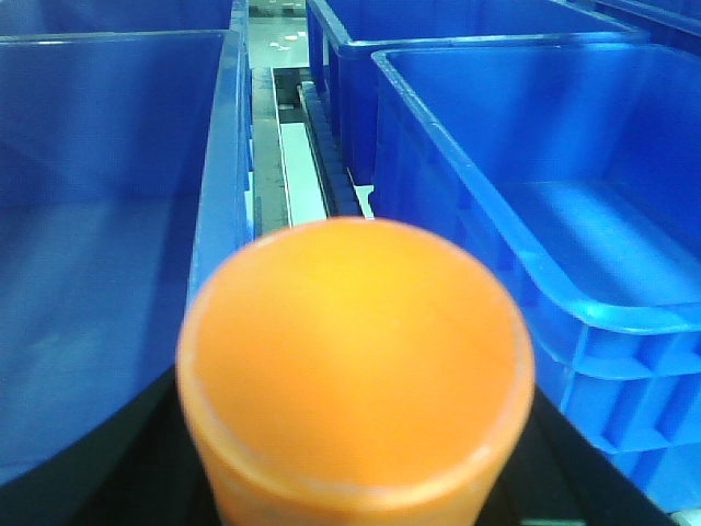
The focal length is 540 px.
Could you figure out which of the orange smooth cylinder at (357, 340) and the spot at (576, 293) is farther away?

The spot at (576, 293)

Could you figure out which of the spot at (276, 213) and the spot at (322, 475) is farther away?

The spot at (276, 213)

Could you figure out which of the spot at (204, 458) and the spot at (225, 156) is farther away?

The spot at (225, 156)

Could you figure out which of the spot at (577, 362) and the spot at (214, 464) is farther away?

The spot at (577, 362)

how far the spot at (225, 156) from the orange smooth cylinder at (357, 340)

228 mm

Measure the spot at (322, 475) to the spot at (576, 293), straight line.

175 mm

